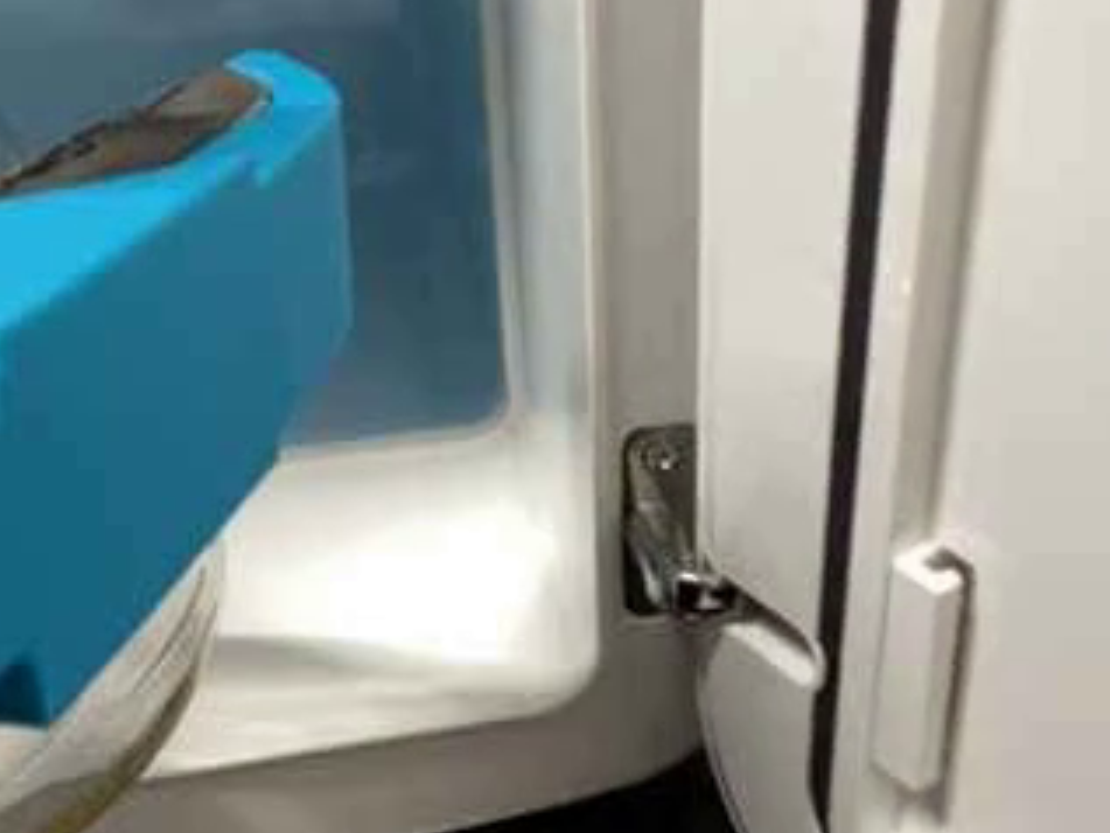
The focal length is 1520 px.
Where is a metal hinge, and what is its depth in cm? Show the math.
Pixel: (674, 582)
Opposite edges: (671, 424), (684, 620)
Size in the image = sqrt((684 - 671)**2 + (620 - 424)**2) = 196 px
True size ~ 2.8 cm
Distance = focal length * true size / size in the image = 1520 * 2.8 / 196 = 21.7 cm
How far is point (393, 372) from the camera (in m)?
0.330
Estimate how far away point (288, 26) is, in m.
0.402
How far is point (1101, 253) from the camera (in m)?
0.152
